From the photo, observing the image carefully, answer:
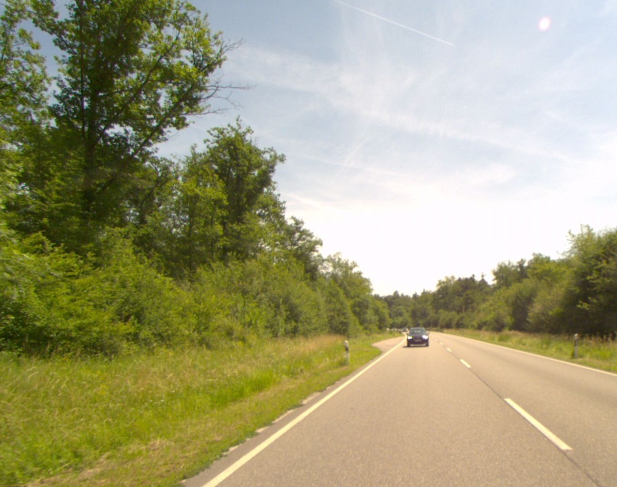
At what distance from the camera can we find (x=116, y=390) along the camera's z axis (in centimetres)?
1047

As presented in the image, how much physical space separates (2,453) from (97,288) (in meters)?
9.93

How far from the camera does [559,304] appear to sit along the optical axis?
37230 millimetres

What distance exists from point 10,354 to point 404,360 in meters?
15.2

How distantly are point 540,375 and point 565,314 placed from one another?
2348cm

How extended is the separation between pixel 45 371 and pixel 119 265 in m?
8.89

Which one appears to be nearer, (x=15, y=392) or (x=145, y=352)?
(x=15, y=392)

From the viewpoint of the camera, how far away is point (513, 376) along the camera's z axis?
13.1 metres

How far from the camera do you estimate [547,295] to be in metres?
40.3

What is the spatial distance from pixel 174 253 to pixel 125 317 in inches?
1398

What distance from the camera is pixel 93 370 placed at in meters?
12.6

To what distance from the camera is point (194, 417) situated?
9527 mm

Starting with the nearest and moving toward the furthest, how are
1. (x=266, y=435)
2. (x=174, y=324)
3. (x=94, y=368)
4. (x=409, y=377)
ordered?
(x=266, y=435), (x=94, y=368), (x=409, y=377), (x=174, y=324)

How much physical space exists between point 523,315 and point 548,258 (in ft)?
76.2

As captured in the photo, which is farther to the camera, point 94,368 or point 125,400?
point 94,368

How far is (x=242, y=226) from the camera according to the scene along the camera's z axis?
45.2 m

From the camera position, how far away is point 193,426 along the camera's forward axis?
9176 mm

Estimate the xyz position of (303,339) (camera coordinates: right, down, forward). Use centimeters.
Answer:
(-15, 621, 3055)

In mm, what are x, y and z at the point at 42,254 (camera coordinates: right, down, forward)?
(-7032, 518, 15182)

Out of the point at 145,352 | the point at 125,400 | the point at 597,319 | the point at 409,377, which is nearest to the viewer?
the point at 125,400

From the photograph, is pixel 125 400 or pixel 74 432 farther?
pixel 125 400

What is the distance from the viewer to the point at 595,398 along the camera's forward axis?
8.50 metres

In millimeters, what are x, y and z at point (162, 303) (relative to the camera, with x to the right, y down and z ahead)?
(-5193, 2406, 19226)
